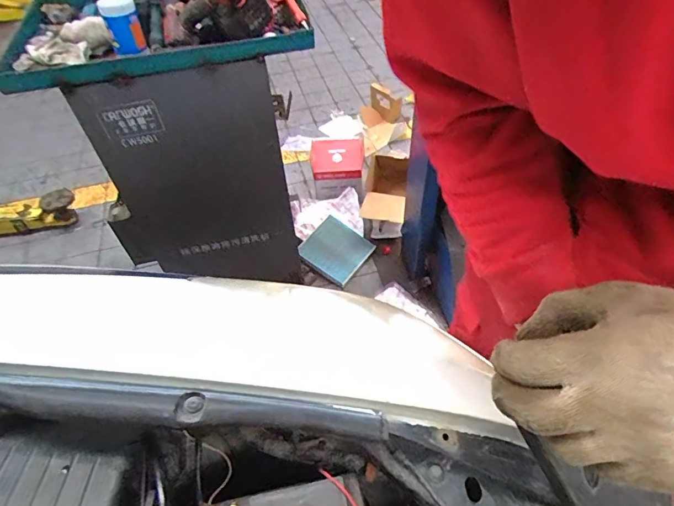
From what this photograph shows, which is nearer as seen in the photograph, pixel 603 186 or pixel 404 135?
pixel 603 186

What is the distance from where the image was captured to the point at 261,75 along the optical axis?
3.344 feet

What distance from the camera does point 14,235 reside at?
191.3 centimetres

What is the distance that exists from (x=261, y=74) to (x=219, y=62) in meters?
0.095

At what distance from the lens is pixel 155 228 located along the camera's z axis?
1.294 metres

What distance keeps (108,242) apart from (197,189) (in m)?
0.887

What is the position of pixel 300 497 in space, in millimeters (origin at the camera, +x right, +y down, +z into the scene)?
(-33, 220, 396)

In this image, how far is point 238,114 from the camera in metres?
1.116

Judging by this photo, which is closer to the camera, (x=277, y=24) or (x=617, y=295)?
(x=617, y=295)

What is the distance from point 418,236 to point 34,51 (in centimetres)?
108.6

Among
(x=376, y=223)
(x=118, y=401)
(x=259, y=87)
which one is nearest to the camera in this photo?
(x=118, y=401)

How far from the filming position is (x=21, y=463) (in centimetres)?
37.0

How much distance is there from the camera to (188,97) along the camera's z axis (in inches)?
40.51

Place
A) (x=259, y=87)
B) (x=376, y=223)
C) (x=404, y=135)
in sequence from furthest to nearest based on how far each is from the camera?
(x=404, y=135)
(x=376, y=223)
(x=259, y=87)

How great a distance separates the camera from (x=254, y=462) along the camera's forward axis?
0.587 metres

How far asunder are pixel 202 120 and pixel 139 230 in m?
0.406

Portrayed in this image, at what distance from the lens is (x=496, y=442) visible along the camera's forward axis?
1.370 ft

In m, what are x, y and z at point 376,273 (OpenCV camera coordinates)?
(0.149, 0.076, 1.670)

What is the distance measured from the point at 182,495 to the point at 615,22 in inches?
20.91

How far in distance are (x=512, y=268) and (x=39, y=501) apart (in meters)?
0.429

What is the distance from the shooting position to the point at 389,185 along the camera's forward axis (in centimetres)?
182.0

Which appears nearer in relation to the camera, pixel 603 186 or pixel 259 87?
pixel 603 186

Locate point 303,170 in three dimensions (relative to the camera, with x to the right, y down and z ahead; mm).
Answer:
(-157, -390, 2091)
